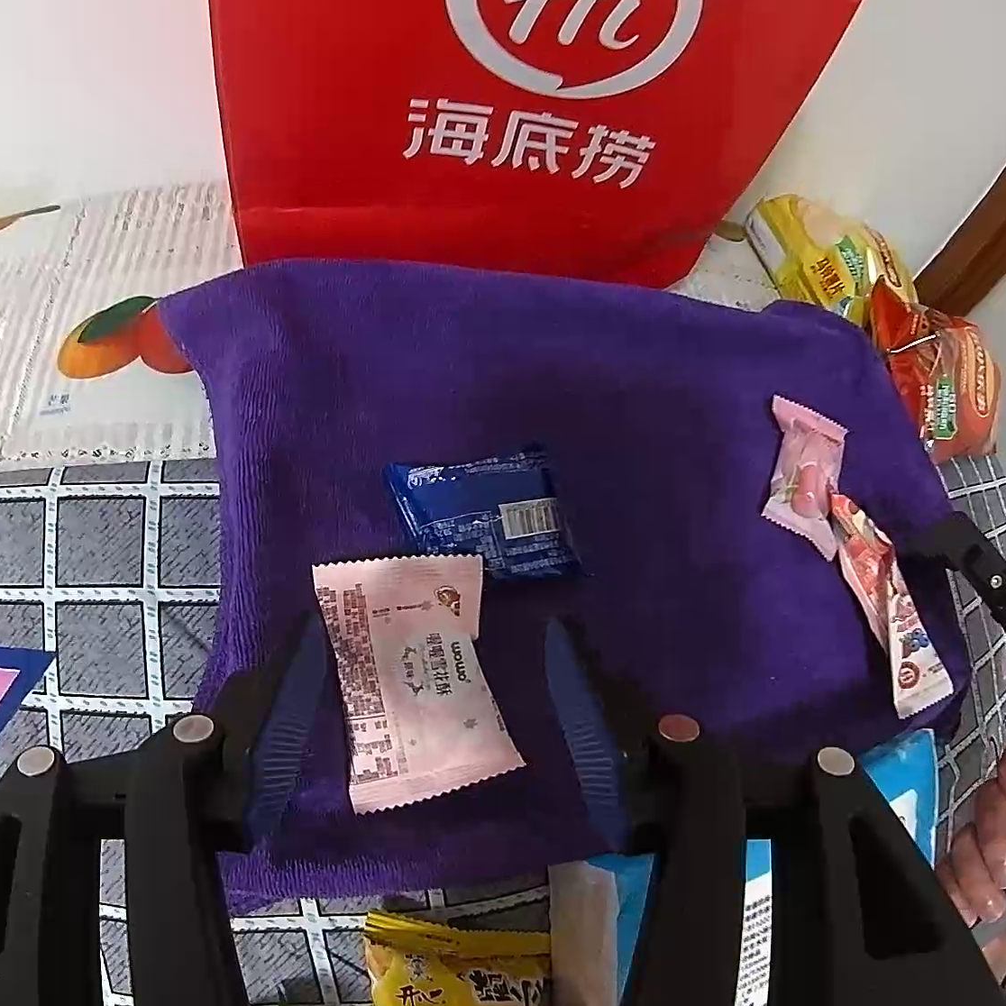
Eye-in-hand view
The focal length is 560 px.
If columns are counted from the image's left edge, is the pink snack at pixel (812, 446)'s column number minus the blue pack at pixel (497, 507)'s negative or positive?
Positive
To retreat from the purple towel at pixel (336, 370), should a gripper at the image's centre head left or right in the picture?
Right
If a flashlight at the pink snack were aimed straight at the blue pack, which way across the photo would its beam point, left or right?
Left
